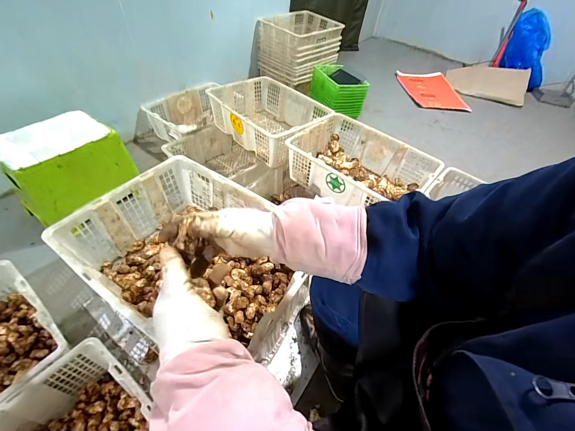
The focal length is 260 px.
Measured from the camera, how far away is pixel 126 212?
2.135 feet

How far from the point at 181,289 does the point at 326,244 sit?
182 mm

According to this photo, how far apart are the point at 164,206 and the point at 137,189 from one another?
98 millimetres

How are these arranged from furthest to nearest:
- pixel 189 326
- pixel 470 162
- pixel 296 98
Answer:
pixel 470 162
pixel 296 98
pixel 189 326

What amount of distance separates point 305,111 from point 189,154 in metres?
0.614

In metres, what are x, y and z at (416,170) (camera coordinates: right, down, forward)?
(0.500, -0.174, 1.019)

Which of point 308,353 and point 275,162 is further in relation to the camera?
point 275,162

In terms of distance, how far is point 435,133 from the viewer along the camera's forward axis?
77.70 inches

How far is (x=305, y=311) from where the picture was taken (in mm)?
820

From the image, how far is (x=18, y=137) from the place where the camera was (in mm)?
837

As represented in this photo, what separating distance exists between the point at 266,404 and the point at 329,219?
0.728ft

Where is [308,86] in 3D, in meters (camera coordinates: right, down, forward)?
(0.151, -0.916, 1.868)

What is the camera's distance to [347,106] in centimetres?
165.9

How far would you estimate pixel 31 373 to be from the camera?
0.556 metres

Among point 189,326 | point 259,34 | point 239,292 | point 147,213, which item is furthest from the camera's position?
point 259,34

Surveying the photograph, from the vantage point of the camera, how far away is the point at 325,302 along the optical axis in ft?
1.486

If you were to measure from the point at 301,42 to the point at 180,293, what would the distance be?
5.805 feet

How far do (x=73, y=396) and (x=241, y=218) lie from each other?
2.237 ft

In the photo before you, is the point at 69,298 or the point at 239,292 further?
the point at 69,298

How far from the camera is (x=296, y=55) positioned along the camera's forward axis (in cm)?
169.1

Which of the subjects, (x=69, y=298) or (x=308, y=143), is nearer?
(x=69, y=298)

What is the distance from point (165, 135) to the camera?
4.589 ft

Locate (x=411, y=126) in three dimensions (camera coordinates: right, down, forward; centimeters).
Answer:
(92.3, -66.2, 195.8)
